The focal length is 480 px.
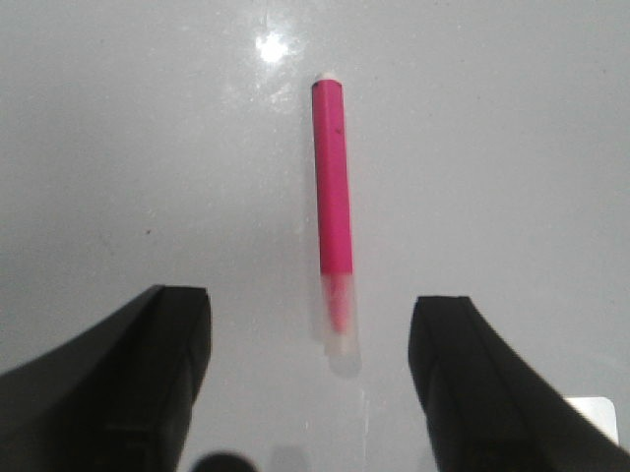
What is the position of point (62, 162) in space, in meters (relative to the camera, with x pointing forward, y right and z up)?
(0.251, -0.131, 0.027)

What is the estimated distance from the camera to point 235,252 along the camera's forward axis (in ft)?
0.784

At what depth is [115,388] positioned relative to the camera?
80 mm

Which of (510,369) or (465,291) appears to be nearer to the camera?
(510,369)

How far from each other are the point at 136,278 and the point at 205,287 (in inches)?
1.40

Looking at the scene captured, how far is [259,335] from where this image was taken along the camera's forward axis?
23.2cm

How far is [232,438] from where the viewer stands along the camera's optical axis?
0.736 feet

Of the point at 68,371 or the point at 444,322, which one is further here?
the point at 444,322

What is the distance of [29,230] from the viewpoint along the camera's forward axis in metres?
0.245

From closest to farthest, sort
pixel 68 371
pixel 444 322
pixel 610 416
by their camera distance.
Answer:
pixel 68 371 → pixel 444 322 → pixel 610 416

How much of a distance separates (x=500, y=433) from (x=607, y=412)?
188 millimetres

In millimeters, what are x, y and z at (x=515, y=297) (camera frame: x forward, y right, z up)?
(230, 94, -39)

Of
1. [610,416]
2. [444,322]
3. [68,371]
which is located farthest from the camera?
[610,416]

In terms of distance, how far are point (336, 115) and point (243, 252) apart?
8.1cm

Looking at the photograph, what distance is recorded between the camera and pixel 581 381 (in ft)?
0.728

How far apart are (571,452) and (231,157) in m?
0.206

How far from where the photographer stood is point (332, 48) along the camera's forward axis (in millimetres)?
256

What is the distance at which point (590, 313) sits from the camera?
0.227 meters

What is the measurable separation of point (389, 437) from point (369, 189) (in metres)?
0.116

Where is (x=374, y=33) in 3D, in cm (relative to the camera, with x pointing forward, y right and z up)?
(25.6, 3.1, 9.5)

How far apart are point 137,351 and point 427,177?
0.181 metres

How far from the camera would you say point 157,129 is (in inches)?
9.91

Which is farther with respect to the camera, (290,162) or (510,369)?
(290,162)
